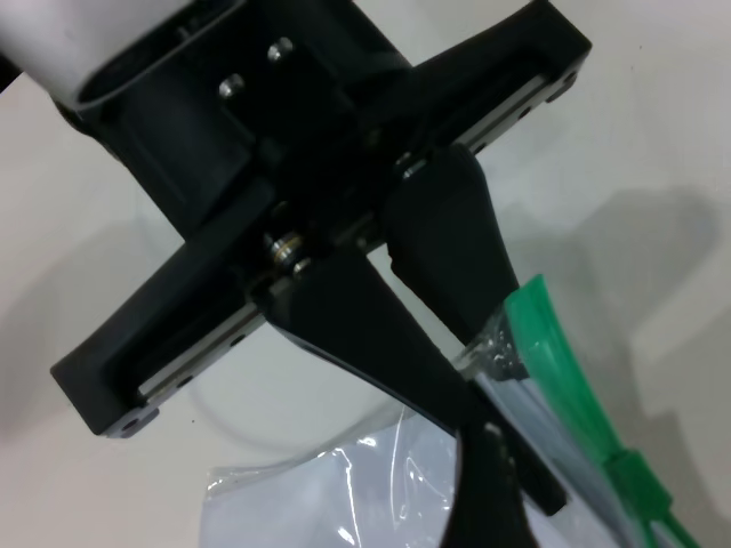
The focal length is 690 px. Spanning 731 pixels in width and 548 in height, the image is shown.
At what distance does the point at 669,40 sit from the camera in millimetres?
272

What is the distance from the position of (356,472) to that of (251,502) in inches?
1.96

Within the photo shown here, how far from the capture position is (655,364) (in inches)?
8.84

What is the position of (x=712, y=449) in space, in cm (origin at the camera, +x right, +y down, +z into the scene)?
(10.3, 5.0, 20.5)

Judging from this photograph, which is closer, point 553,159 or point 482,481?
point 482,481

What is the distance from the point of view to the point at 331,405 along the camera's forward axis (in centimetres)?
28.0

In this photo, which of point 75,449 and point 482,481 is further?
point 75,449

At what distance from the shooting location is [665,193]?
0.248 meters

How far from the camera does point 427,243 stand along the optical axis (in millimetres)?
147

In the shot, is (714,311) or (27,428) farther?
(27,428)

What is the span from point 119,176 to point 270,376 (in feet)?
0.662

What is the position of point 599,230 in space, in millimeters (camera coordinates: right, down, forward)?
(88, -18, 255)

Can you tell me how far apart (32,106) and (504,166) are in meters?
0.417

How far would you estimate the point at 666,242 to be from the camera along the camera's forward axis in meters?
0.240

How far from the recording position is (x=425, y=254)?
14.7cm

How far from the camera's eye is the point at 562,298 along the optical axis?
0.826 feet

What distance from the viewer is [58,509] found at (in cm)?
33.8

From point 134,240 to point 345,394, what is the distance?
185 millimetres

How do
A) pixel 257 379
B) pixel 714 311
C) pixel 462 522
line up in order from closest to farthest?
pixel 462 522
pixel 714 311
pixel 257 379

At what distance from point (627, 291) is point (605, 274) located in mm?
10

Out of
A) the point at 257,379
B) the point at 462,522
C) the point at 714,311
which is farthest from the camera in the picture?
the point at 257,379

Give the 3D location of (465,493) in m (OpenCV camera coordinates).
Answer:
(0.015, 0.030, 0.098)

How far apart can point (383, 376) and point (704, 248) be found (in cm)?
14.9
